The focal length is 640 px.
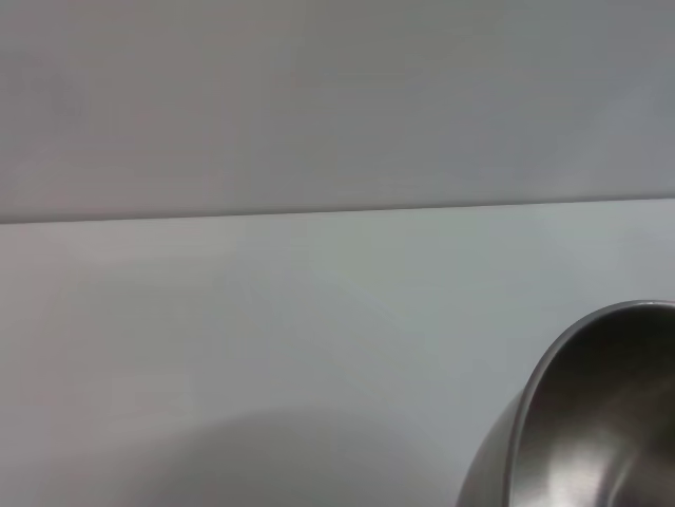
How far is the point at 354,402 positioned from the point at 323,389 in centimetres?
2.1

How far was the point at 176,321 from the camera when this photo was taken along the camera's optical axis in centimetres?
38.8

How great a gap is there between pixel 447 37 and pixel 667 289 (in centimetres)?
31.4

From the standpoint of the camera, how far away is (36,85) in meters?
0.341

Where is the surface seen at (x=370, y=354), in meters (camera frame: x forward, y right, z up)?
(0.419, 0.026, -0.064)

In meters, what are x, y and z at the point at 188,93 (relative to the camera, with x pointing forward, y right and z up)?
(0.372, -0.082, 0.094)

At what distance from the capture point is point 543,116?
0.476 m

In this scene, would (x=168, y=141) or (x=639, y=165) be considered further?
(x=639, y=165)

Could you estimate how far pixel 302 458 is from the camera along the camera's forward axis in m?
0.356

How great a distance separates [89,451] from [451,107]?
30.7cm

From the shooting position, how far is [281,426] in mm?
365

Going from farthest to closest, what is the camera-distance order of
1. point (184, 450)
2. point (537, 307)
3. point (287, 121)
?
point (537, 307) → point (287, 121) → point (184, 450)

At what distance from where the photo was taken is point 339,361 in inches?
16.03

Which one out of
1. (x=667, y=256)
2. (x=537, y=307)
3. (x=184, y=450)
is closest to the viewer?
(x=184, y=450)

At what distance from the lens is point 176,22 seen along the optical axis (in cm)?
33.9

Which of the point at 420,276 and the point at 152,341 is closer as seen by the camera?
the point at 152,341

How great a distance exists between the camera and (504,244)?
0.529 meters

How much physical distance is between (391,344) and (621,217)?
0.308m

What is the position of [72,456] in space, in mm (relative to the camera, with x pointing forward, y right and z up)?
(316, -126, -98)

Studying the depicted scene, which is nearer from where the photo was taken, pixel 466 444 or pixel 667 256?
pixel 466 444

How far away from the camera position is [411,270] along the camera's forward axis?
0.478 metres

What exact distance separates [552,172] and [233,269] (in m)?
0.284

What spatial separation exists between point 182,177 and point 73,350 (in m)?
0.130
